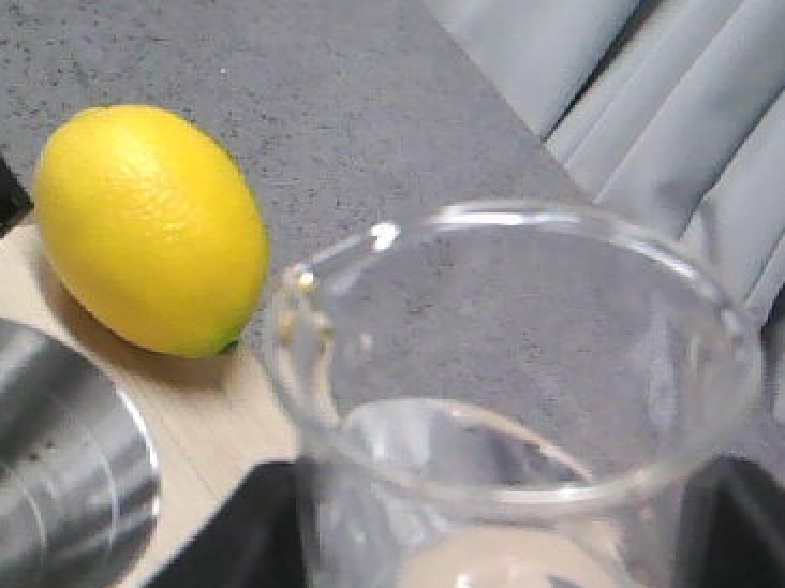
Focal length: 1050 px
Prompt: Rotating the image by a full turn, which half holds the lemon seen at (151,222), left or right? Answer in JSON.
Response: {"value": "left"}

Prompt: Measured horizontally, which side edge of the photo is a shorter distance from the lemon seen at (151,222): left or right? Answer in JSON.
Response: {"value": "left"}

